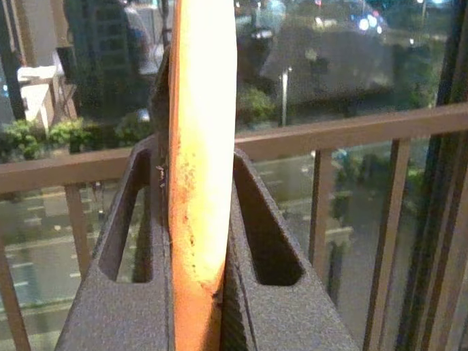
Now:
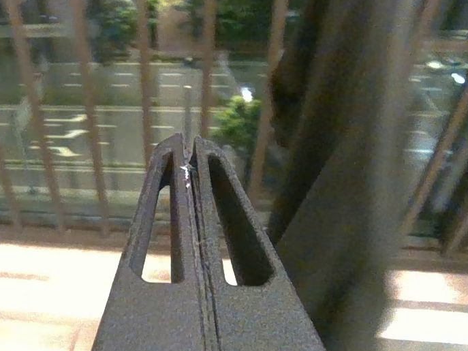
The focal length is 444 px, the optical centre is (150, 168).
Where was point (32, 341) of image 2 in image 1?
out of view
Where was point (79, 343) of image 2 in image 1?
out of view
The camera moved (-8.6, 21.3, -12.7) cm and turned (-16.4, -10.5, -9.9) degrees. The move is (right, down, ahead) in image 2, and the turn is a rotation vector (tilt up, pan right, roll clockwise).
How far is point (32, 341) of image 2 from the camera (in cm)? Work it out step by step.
Same point in image 1: out of view, so can't triangulate
Depth ≈ 134.5 cm
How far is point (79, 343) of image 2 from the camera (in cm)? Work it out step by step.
Same point in image 1: out of view, so can't triangulate
Depth ≈ 133.1 cm
